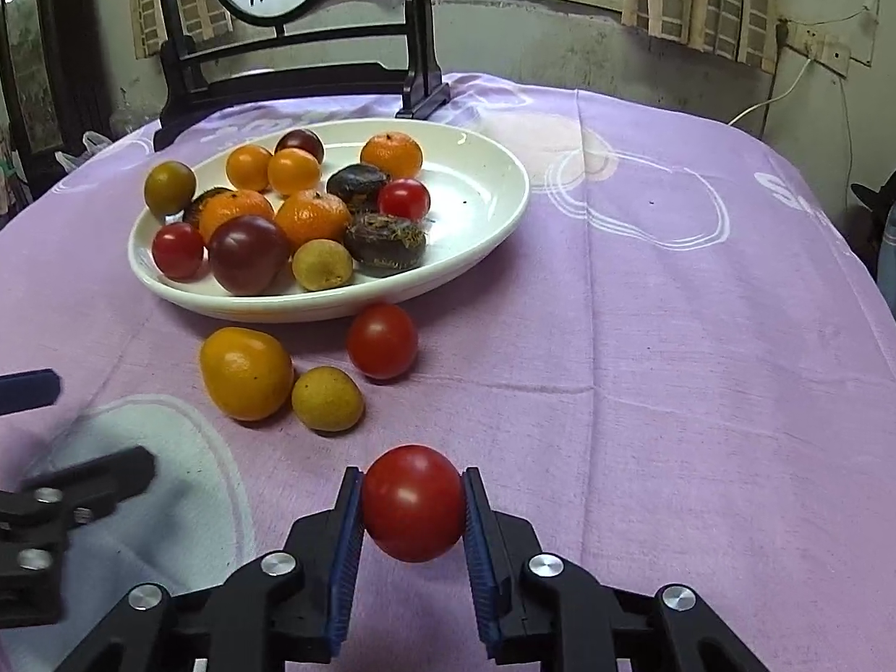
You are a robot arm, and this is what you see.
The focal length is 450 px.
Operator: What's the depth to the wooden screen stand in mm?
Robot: 434
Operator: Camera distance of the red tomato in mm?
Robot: 180
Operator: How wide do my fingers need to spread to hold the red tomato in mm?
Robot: 31
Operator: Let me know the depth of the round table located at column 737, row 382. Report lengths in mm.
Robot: 175
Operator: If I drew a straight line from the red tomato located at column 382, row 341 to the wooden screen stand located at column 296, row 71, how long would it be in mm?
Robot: 446
